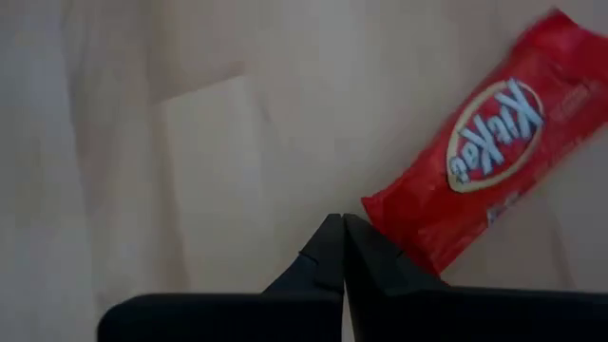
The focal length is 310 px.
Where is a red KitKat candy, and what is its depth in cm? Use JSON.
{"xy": [480, 159], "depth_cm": 8.9}
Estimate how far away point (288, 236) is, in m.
0.113
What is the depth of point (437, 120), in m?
0.102
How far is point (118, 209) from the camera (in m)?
0.133
